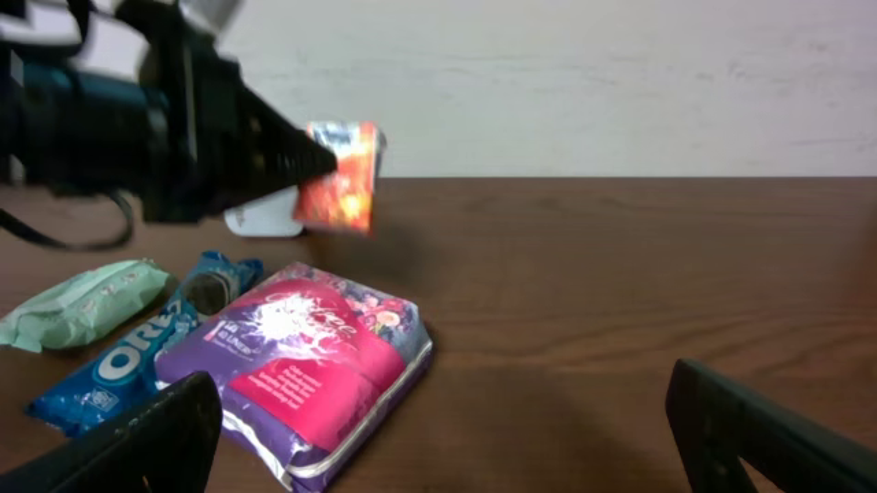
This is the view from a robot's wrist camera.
[request] Looking at the gripper, is the purple package at x=311, y=351 off to its left or its right?
[reply] left
[request] Looking at the gripper, is the barcoded blue packet at x=111, y=384 off to its left or its right?
[reply] left
[request] If the end effector travels 0.09 m straight along where it's pointed, does it stop short of the barcoded blue packet at x=111, y=384? Return a boolean.
[reply] true
[request] how far ahead of the gripper tips is the purple package at x=311, y=351 along its axis
Answer in m.
[reply] 0.135
